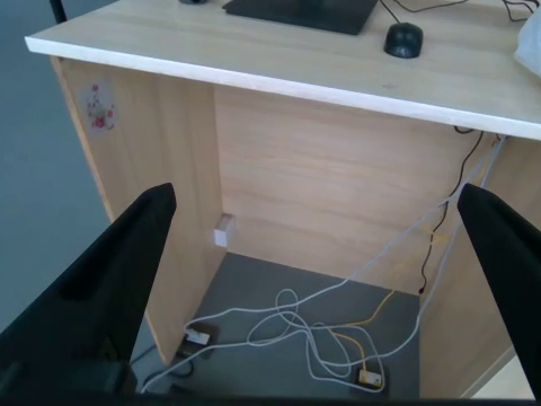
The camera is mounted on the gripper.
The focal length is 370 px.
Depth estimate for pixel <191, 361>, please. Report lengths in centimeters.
Roughly 117.3cm from the viewpoint.

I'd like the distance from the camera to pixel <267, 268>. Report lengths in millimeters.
Roughly 1395mm from the viewpoint.

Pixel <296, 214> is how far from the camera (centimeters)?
Depth: 121.1cm.

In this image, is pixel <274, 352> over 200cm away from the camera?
no

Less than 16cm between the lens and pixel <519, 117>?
no

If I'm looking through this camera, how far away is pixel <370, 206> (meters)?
1.108m or so.

